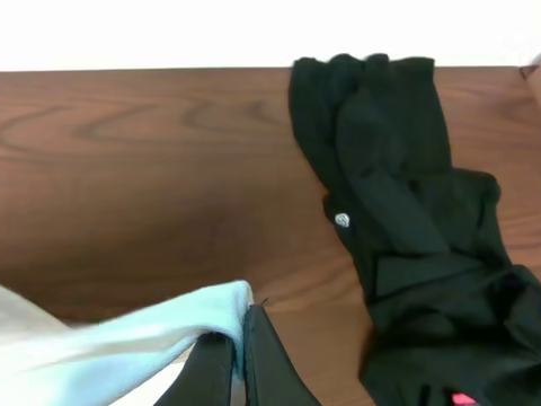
Has the black garment at pixel (413, 226) got more than 12 in of space between it and the camera? (Y/N)
Y
Has point (357, 338) got more than 8 in of space between it and the camera? (Y/N)
Y
Has point (239, 381) got more than 8 in of space between it and the camera? (Y/N)
N
Has point (441, 262) got more than 8 in of space between it and the camera? (Y/N)
Y
